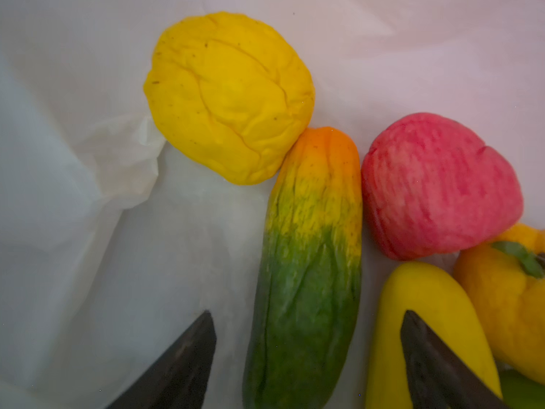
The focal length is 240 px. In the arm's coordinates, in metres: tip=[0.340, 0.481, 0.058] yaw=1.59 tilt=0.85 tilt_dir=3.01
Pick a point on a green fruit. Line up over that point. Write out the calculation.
Green fruit: pixel (308, 289)
Going straight down, the gripper lands at: (303, 325)
Error right in the picture ≈ 0.001 m
Error up in the picture ≈ 0.011 m
Picture right, in the arm's axes = (cos(yaw), sin(yaw)) = (cos(1.59), sin(1.59)) = (-0.019, 1.000)
Picture up, in the arm's axes = (-sin(yaw), cos(yaw)) = (-1.000, -0.019)
Move = error right * picture right + error up * picture up = 0.001 * (-0.019, 1.000) + 0.011 * (-1.000, -0.019) = (-0.011, 0.001) m
Goal = tip + move = (0.340, 0.481) + (-0.011, 0.001) = (0.329, 0.482) m
Distance to move = sqrt((-0.011)^2 + 0.001^2) = 0.011 m
Lined up already (within 0.02 m)? 0.011 < 0.02, so yes
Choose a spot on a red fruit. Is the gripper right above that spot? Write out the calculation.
Red fruit: pixel (440, 187)
Going straight down, the gripper lands at: (303, 325)
Error right in the picture ≈ 0.051 m
Error up in the picture ≈ 0.046 m
Picture right, in the arm's axes = (cos(yaw), sin(yaw)) = (cos(1.59), sin(1.59)) = (-0.019, 1.000)
Picture up, in the arm's axes = (-sin(yaw), cos(yaw)) = (-1.000, -0.019)
Move = error right * picture right + error up * picture up = 0.051 * (-0.019, 1.000) + 0.046 * (-1.000, -0.019) = (-0.047, 0.050) m
Goal = tip + move = (0.340, 0.481) + (-0.047, 0.050) = (0.293, 0.531) m
Distance to move = sqrt((-0.047)^2 + 0.050^2) = 0.069 m
Lined up (within 0.02 m)? 0.069 >= 0.02, so no
